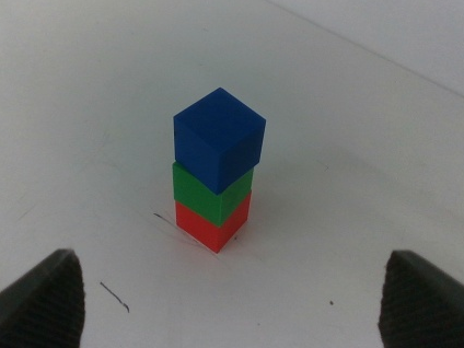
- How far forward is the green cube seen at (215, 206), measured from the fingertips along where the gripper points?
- I'd say 10.0 inches.
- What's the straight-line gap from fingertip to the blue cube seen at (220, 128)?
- Something like 9.2 inches.
